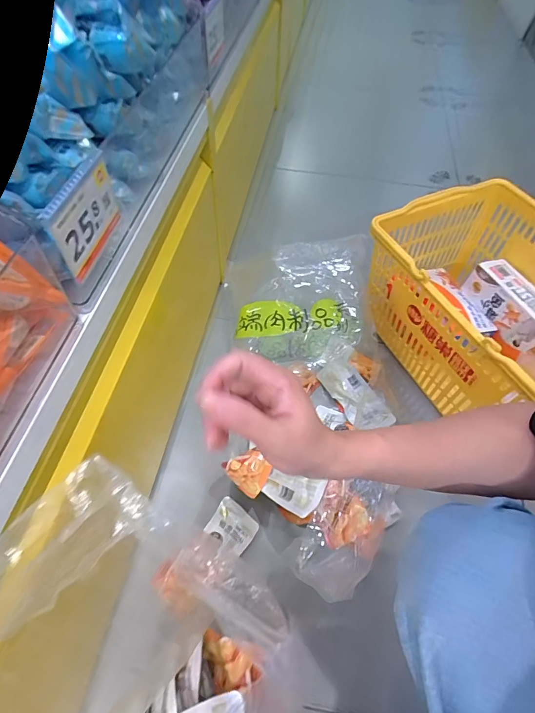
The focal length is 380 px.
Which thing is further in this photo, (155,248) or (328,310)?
(328,310)

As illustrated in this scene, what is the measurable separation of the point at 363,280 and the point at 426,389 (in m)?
0.240

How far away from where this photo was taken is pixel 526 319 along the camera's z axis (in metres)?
0.692

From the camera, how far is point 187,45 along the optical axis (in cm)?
50.6

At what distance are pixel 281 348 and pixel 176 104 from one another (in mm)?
438

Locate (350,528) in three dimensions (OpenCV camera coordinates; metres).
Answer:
(0.117, 0.243, 0.535)

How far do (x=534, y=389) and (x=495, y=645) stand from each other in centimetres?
35.8

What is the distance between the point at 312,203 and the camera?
1.295 metres

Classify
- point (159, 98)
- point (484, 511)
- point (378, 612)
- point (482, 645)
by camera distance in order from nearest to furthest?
point (482, 645)
point (484, 511)
point (159, 98)
point (378, 612)

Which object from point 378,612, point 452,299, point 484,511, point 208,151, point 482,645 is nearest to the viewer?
point 482,645

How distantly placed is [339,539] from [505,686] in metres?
0.321

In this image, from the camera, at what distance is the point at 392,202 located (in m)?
1.220

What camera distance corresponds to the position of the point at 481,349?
1.798ft

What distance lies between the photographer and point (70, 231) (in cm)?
29.8

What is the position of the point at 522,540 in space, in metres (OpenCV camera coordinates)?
(0.165, 0.119, 0.246)

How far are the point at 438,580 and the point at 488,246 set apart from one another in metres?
0.731

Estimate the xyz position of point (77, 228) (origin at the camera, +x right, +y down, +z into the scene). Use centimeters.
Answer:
(-15.2, -10.2, 30.5)

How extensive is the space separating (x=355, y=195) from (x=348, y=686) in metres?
1.202

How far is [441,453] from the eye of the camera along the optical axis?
30.9 cm

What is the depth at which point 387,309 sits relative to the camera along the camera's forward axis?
0.733 m

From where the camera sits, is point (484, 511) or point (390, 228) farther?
point (390, 228)

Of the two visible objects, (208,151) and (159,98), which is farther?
(208,151)

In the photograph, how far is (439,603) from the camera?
0.243 meters
